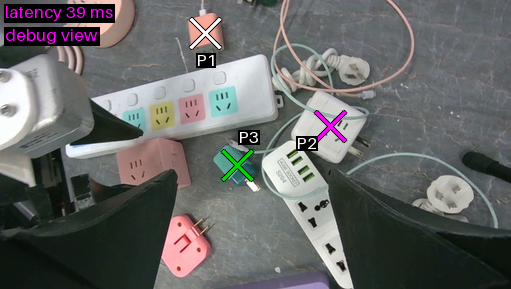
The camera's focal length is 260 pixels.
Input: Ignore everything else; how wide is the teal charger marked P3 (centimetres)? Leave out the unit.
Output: 3.0
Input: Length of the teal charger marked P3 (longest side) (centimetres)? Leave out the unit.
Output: 6.3
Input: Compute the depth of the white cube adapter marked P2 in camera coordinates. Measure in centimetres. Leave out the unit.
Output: 25.7
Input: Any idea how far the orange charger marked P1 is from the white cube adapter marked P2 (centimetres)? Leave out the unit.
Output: 20.5
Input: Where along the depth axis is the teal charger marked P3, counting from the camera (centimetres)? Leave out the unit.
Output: 29.2
